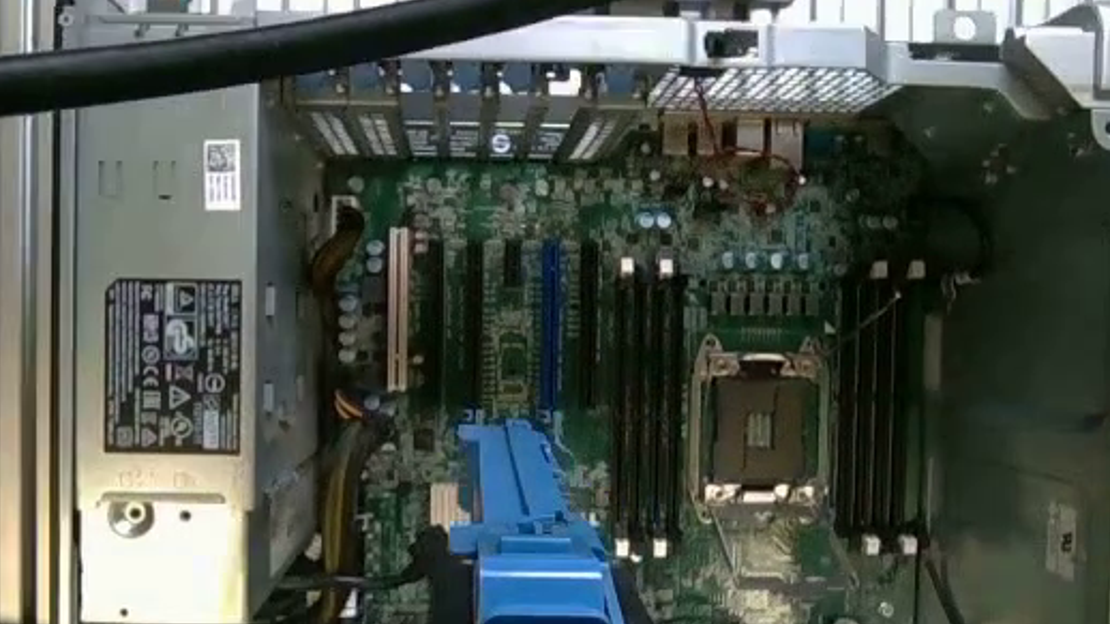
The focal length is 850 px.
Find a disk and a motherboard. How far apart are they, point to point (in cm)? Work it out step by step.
Disk: pixel (543, 616), depth ≈ 11.0 cm
Motherboard: pixel (639, 372), depth ≈ 46.0 cm
Offset in the image plane ≈ 8.8 cm
Depth offset = 46.0 − 11.0 = 35.0 cm
Distance = √(offset in the image plane² + depth offset²) = √(8.8² + 35.0²) = 36.1 cm
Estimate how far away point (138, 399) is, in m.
0.31
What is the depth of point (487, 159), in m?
0.45
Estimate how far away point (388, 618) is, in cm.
46.3
